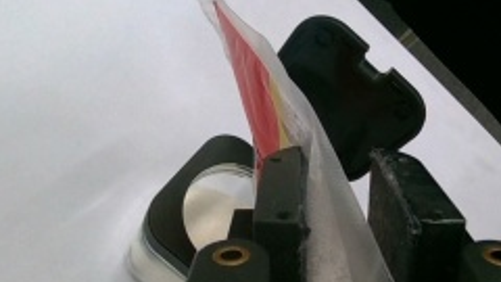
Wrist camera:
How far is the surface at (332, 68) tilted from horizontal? 63 degrees
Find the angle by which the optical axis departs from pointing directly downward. 34 degrees
